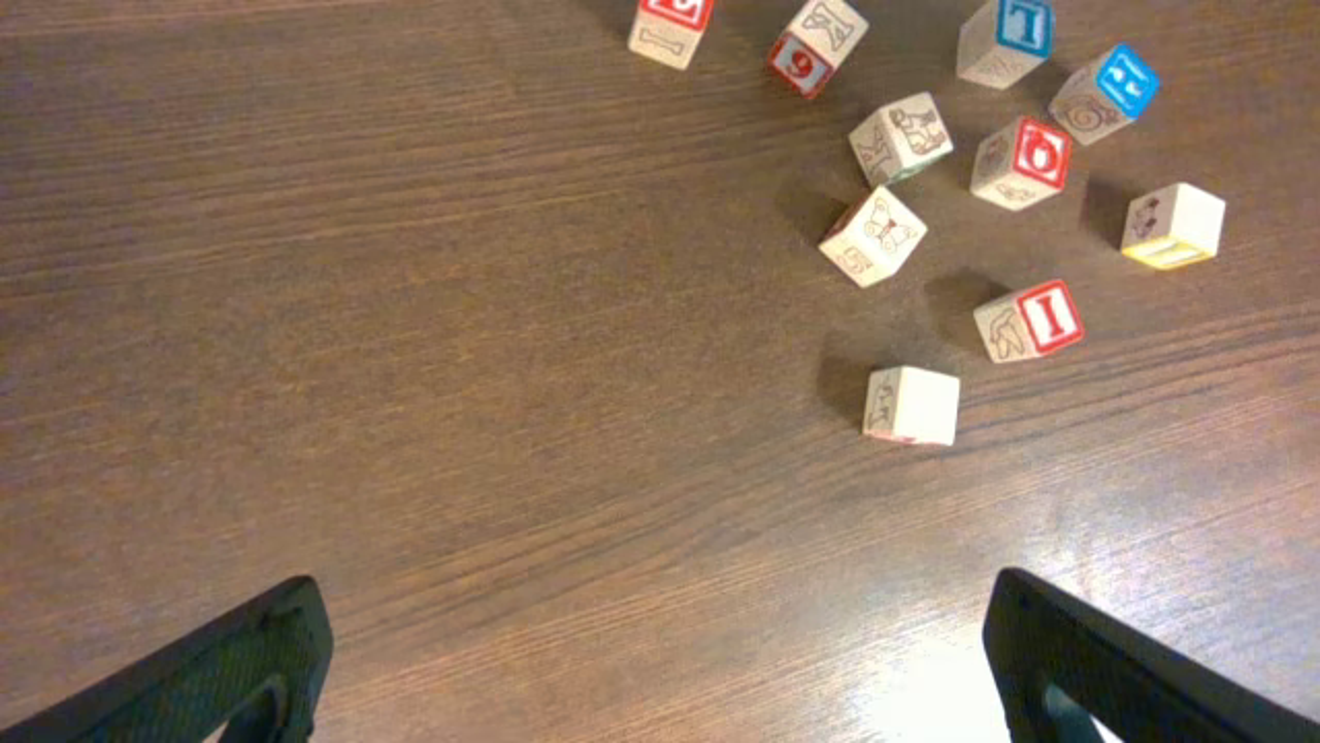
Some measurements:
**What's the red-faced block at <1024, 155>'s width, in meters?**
0.043 m

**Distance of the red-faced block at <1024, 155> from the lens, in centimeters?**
32.1 cm

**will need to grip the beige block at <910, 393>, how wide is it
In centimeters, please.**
3.8 cm

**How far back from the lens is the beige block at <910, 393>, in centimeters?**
29.4 cm

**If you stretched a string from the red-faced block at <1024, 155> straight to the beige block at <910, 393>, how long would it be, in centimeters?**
13.4 cm

